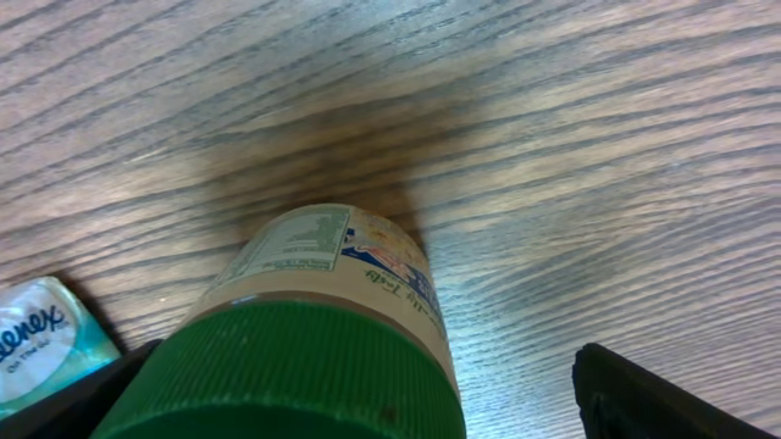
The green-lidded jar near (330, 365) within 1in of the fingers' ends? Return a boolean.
False

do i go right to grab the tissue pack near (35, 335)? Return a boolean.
False

